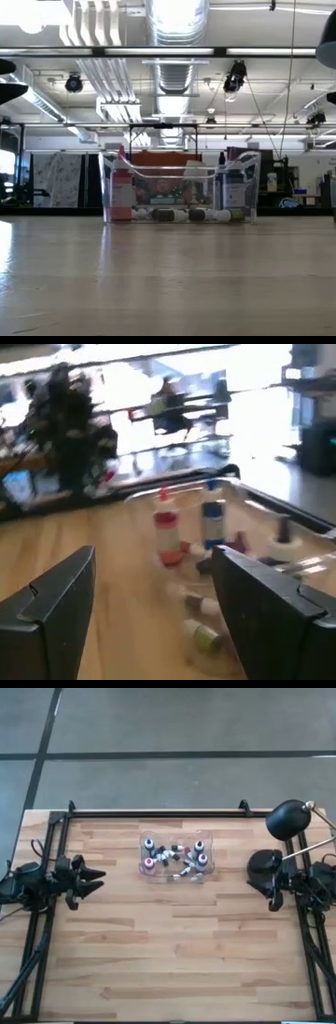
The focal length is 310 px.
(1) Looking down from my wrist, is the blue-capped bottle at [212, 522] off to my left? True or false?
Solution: false
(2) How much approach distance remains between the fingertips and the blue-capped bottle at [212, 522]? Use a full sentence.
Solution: Ignoring sideways offset, the blue-capped bottle at [212, 522] is ahead of the fingertips along the gripper's pointing direction by 31.4cm.
